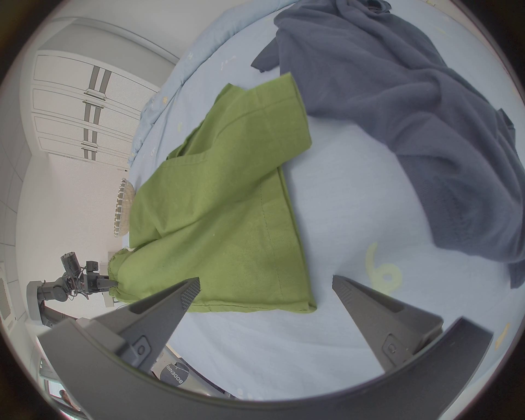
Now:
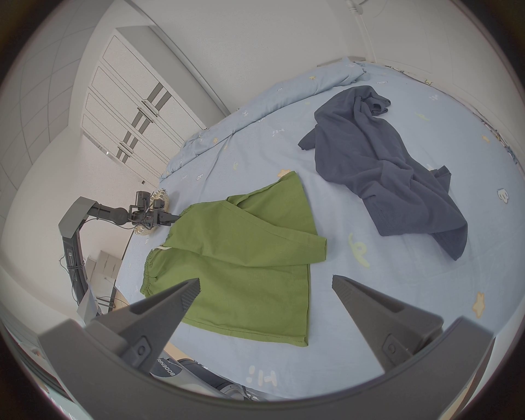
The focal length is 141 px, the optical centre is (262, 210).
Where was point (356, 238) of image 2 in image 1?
[380, 252]
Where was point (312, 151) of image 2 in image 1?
[277, 69]
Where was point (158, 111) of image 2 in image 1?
[104, 93]
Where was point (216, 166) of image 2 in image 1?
[165, 133]
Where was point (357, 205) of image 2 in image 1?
[383, 166]
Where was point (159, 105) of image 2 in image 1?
[102, 88]
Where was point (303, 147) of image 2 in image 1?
[262, 67]
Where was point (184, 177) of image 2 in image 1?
[144, 155]
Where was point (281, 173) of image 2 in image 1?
hidden
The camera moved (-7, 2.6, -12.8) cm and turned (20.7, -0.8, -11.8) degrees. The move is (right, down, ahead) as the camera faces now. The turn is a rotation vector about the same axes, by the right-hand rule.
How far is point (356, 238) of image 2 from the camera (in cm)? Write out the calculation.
Match in image 1: (380, 252)
Lens distortion: too large to triangulate
Depth ≈ 18.5 cm
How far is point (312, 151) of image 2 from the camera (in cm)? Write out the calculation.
Match in image 1: (277, 69)
Lens distortion: too large to triangulate
Depth ≈ 33.3 cm
